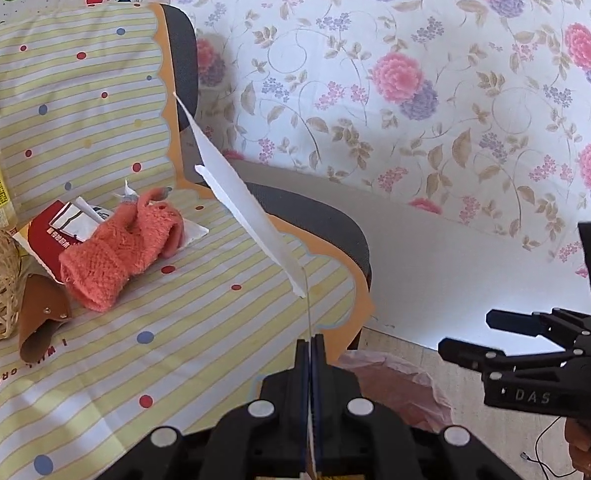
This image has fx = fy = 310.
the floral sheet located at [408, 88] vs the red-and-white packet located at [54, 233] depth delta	29 cm
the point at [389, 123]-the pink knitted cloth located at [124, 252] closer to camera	the pink knitted cloth located at [124, 252]
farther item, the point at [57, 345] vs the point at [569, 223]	the point at [569, 223]
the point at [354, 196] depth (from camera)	71 cm
